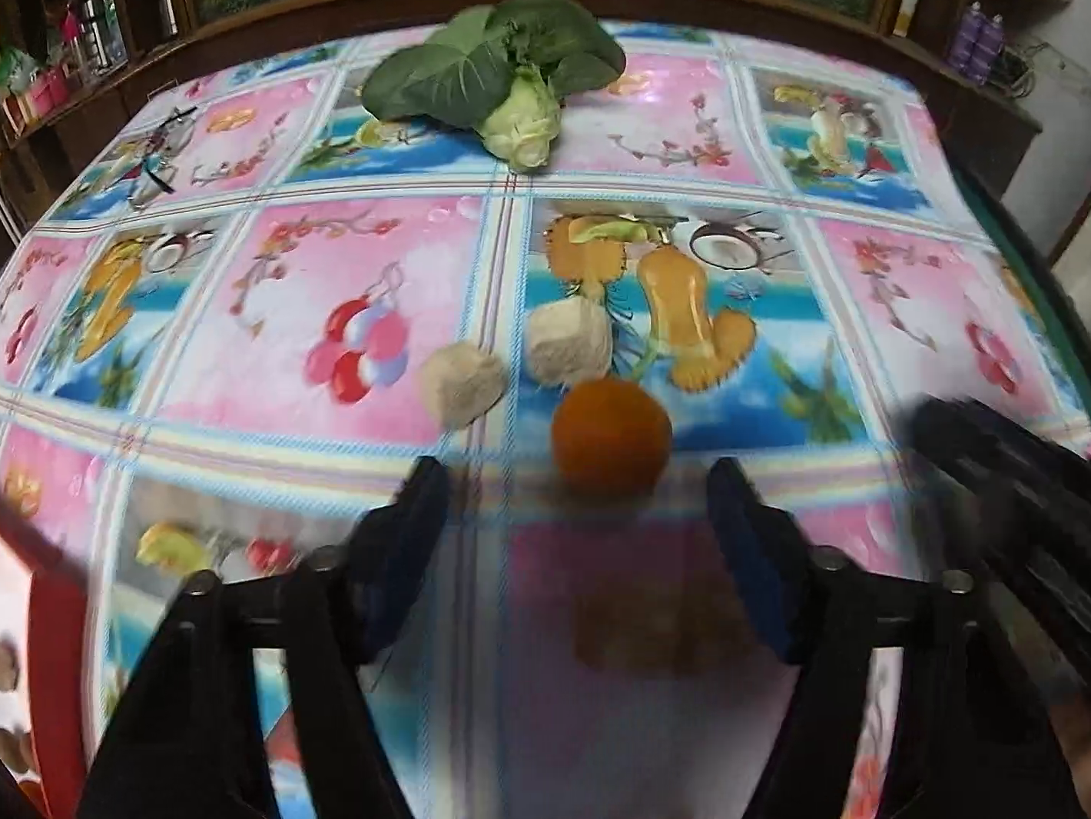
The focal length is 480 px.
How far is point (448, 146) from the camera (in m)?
0.227
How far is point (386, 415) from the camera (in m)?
0.132
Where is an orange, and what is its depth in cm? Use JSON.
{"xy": [611, 435], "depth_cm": 10.7}
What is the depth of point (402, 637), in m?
0.093
